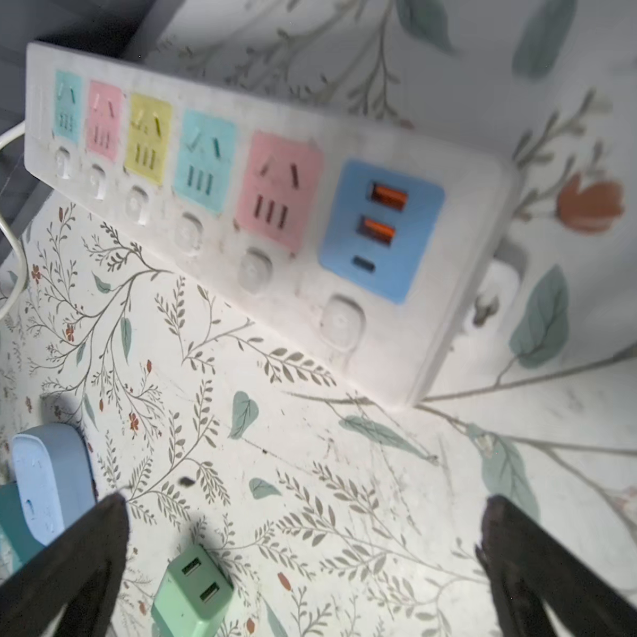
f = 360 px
In the wrist camera's frame, what's the left/right, up/down and forward/back translation from the free pink socket at 283,162 to the white power strip at 340,222? In m, please.
0.020m to the right, 0.023m down, 0.009m back
Based on this photo, does the end effector appear left of the pale blue square socket block at 202,160? True or false?
false
